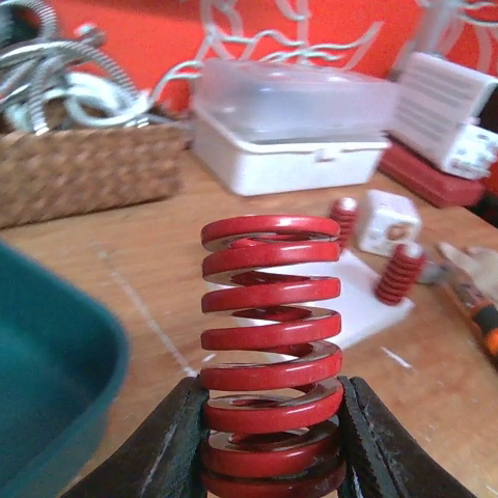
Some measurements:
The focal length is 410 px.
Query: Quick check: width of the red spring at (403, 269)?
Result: about 2.9 centimetres
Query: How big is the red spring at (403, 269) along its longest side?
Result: about 6.2 centimetres
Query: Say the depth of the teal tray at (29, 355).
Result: about 25.8 centimetres
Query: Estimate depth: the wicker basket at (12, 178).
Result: about 32.8 centimetres
